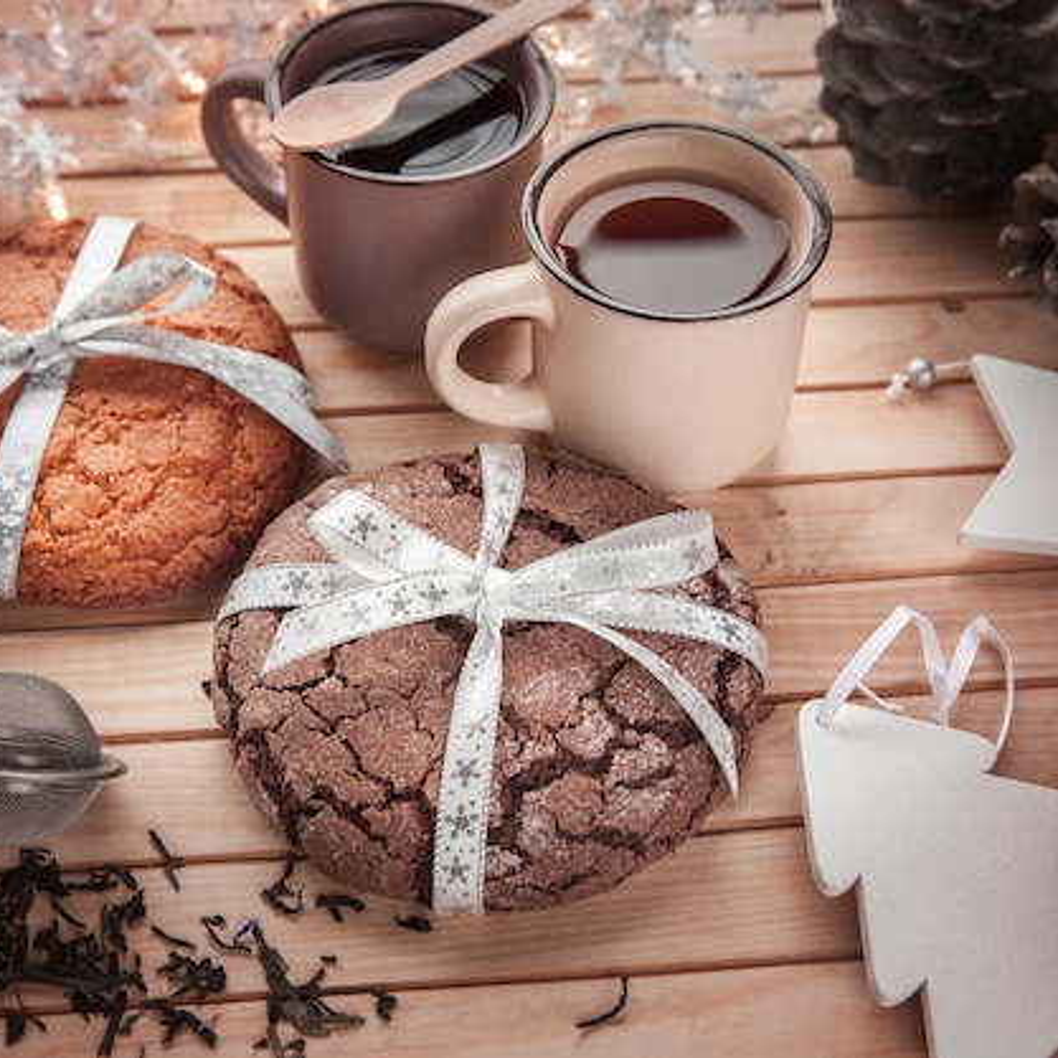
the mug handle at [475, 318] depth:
672 mm.
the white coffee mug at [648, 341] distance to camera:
656 mm.
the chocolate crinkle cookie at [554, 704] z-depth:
632 mm.
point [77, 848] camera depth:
642 mm.
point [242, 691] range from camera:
643 mm.
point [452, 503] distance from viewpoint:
672 mm.
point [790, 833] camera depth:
649 mm.
